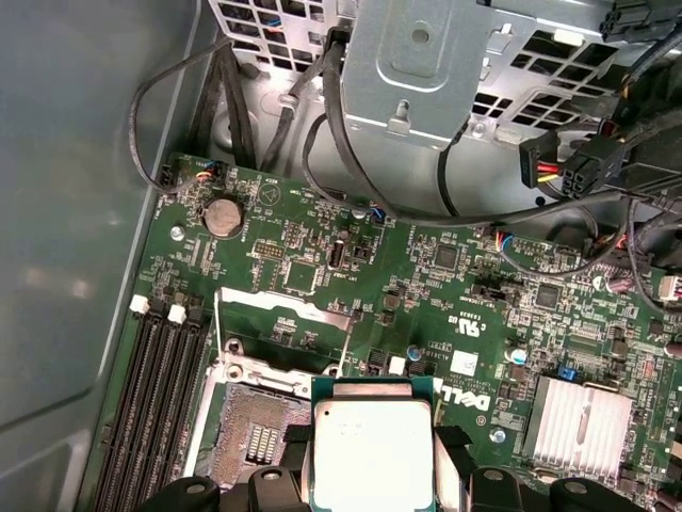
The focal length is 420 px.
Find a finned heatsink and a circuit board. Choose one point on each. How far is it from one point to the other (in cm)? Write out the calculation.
Finned heatsink: pixel (579, 424), depth ≈ 21.3 cm
Circuit board: pixel (491, 330), depth ≈ 22.6 cm
Difference in the image plane ≈ 6.1 cm
Depth difference = 22.6 - 21.3 = 1.3 cm
Distance = √(difference in the image plane² + depth difference²) = √(6.1² + 1.3²) = 6.2 cm
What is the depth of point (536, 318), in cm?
22.6
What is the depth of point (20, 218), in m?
0.146
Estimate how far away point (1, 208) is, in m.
0.137
